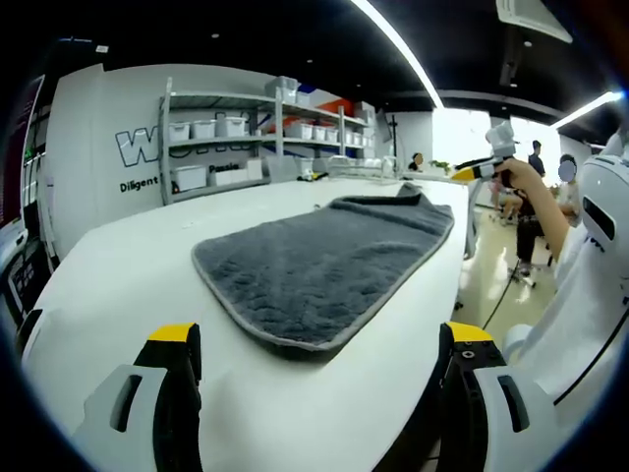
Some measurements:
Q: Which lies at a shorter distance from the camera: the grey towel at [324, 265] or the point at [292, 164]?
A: The grey towel at [324, 265].
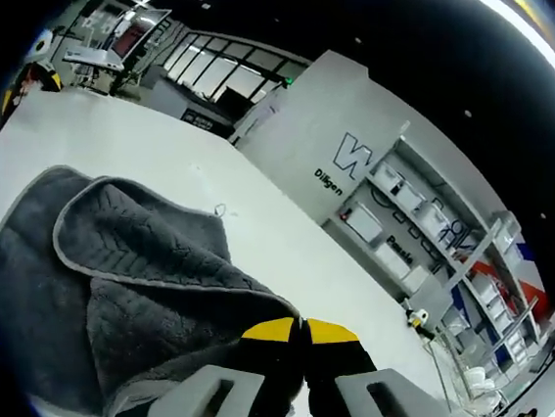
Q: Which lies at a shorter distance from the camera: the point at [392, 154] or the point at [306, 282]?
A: The point at [306, 282].
